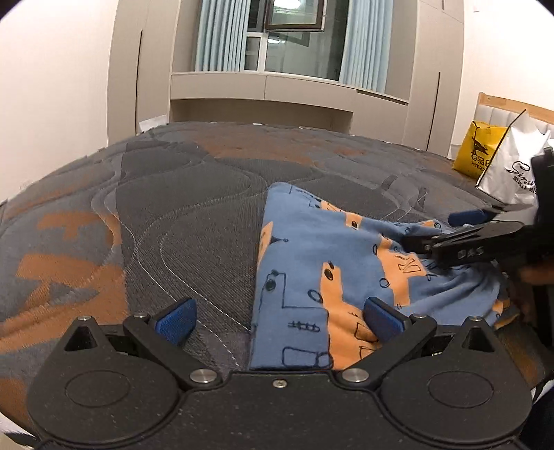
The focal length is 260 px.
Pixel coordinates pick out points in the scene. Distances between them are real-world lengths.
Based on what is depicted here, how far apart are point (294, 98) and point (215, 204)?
1.68 meters

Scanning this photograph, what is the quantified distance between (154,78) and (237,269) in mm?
1960

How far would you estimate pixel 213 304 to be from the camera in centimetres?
16.2

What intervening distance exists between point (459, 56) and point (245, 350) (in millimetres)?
2753

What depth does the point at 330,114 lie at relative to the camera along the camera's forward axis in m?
2.07

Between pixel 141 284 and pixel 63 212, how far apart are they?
0.21m

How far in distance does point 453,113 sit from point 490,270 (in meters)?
2.42

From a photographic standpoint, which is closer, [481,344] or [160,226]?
[481,344]

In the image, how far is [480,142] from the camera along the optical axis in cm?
74.6

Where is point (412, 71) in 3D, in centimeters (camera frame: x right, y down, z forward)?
(106.7, -138.2, 160.9)

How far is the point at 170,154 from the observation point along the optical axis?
54.1cm

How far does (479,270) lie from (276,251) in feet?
0.57

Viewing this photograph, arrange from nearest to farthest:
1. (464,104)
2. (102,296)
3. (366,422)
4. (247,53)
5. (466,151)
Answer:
(366,422)
(102,296)
(466,151)
(464,104)
(247,53)

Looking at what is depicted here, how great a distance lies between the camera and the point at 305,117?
6.852 feet

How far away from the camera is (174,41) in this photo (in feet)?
4.38

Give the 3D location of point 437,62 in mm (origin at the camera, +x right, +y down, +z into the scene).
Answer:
(1333, -1522, 1541)

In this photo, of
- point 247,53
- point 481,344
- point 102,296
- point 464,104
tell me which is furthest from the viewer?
point 247,53

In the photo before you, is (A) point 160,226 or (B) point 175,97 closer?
(A) point 160,226

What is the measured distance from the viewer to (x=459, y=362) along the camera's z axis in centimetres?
5.3

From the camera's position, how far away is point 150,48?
132.3 centimetres

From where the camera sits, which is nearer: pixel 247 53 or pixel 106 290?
pixel 106 290

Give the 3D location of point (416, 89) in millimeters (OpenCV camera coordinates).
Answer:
(1100, -1238, 1670)

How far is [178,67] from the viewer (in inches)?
61.88
